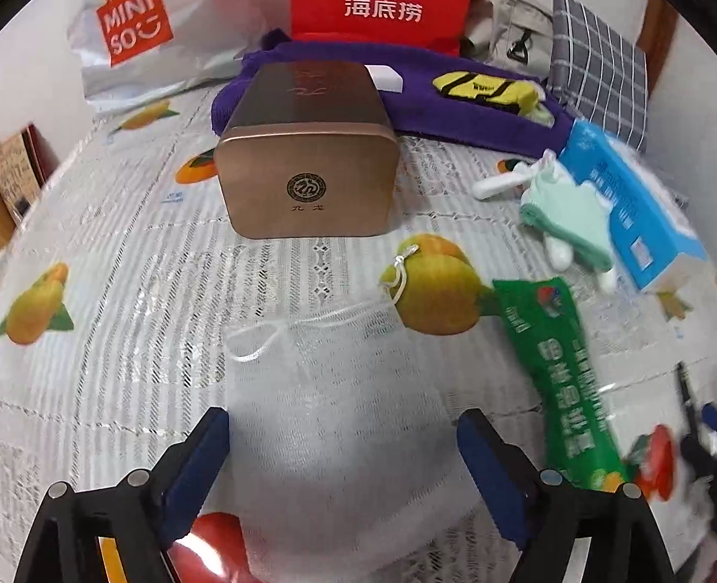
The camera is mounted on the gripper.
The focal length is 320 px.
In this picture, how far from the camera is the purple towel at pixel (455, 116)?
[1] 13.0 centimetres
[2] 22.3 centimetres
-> [2] 22.3 centimetres
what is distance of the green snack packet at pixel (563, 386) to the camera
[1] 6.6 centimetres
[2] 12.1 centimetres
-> [2] 12.1 centimetres
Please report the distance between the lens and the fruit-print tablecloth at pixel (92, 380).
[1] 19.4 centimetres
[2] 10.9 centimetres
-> [2] 10.9 centimetres
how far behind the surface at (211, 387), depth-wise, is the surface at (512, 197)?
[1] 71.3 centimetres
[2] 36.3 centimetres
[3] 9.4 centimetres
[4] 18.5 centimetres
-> [3] 9.4 centimetres
